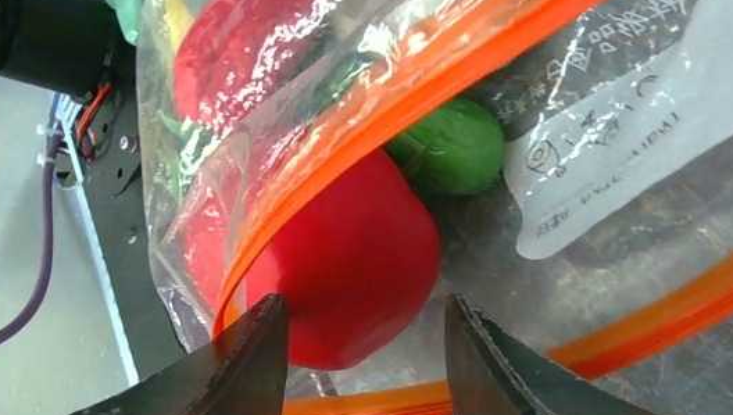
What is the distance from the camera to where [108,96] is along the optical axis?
372 mm

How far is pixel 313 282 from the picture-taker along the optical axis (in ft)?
0.485

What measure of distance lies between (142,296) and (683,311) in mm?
275

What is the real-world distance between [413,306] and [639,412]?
95mm

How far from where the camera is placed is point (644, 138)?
0.169 m

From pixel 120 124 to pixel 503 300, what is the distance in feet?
0.885

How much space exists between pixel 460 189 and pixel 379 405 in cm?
7.3

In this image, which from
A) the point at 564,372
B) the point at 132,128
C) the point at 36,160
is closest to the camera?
the point at 564,372

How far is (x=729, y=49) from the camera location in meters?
0.158

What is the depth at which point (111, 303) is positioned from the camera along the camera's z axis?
0.354 metres

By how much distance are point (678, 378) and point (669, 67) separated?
8.5 centimetres

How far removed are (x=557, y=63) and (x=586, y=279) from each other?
2.70 inches

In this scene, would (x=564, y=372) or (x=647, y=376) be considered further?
(x=647, y=376)

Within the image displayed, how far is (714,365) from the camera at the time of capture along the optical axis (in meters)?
0.149

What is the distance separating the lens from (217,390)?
0.278 feet

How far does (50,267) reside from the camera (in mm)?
385

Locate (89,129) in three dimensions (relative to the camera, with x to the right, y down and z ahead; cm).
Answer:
(-17.8, -5.0, 38.9)

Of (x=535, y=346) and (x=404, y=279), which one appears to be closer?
(x=404, y=279)

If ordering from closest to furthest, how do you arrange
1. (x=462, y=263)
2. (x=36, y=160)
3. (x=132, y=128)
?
(x=462, y=263), (x=132, y=128), (x=36, y=160)

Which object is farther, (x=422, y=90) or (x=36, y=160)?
(x=36, y=160)

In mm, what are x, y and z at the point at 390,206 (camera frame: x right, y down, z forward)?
(7, 0, 161)

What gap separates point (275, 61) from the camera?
176 millimetres

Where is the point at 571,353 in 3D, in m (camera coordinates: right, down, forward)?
(0.056, 0.040, 0.161)
